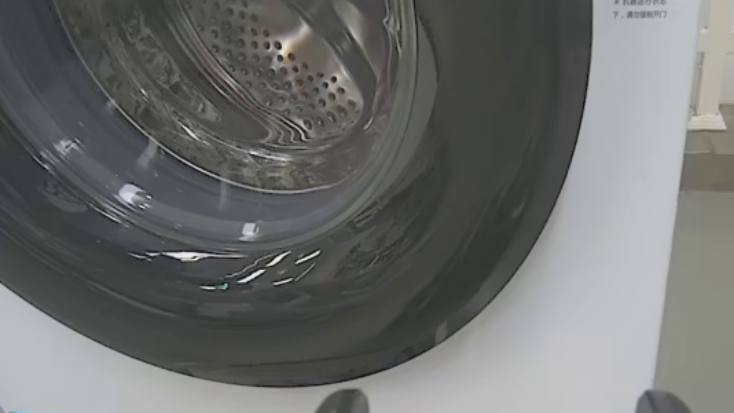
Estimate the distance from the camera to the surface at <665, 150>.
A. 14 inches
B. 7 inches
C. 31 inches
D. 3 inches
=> A
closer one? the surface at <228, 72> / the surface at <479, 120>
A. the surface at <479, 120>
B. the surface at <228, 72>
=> A
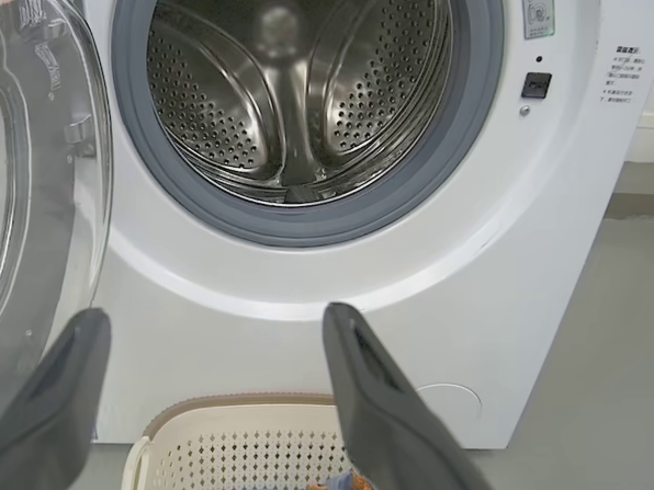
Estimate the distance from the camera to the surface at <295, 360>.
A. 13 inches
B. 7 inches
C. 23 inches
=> C
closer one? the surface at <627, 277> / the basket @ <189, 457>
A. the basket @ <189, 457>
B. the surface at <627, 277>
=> A
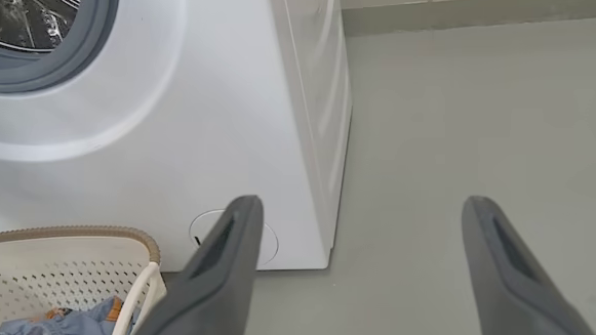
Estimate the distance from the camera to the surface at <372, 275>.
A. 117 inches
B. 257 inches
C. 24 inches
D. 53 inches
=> C
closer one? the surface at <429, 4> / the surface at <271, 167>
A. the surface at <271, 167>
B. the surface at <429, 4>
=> A
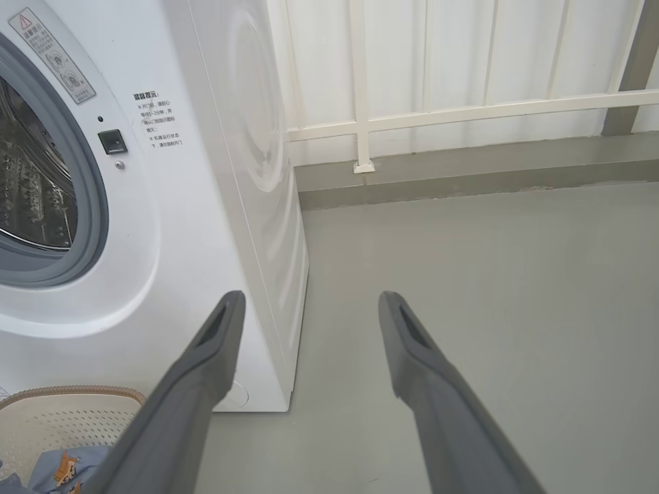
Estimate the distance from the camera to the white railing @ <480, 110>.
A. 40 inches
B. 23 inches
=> A
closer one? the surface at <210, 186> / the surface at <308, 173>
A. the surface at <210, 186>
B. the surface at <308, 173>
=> A
